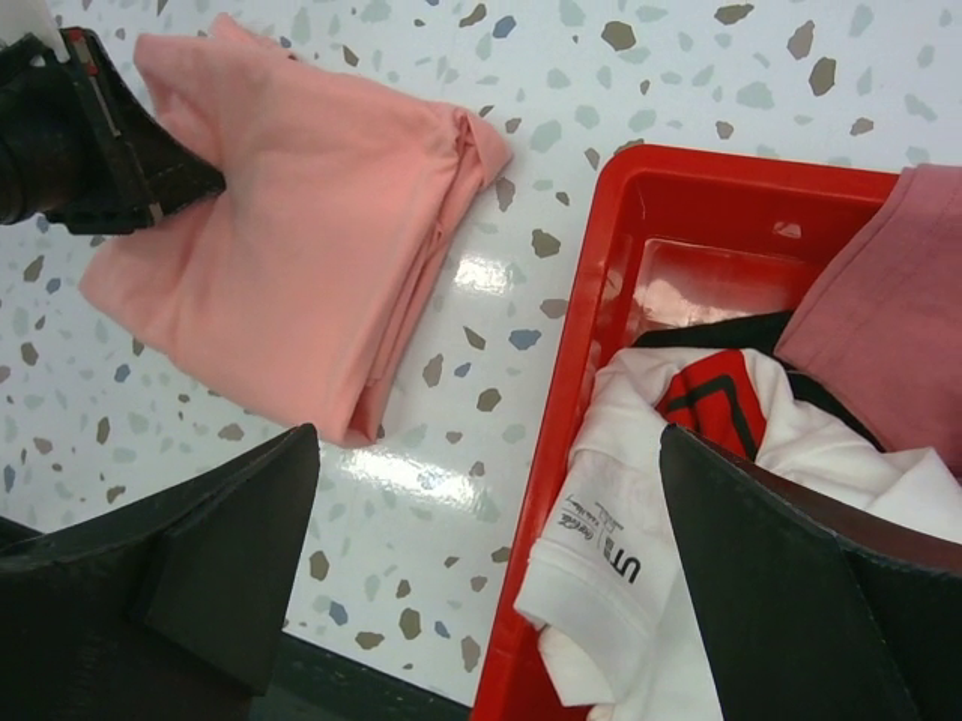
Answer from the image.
1. The paler pink cloth near (x=281, y=292) closer than 400 millimetres to the fingertips?
Yep
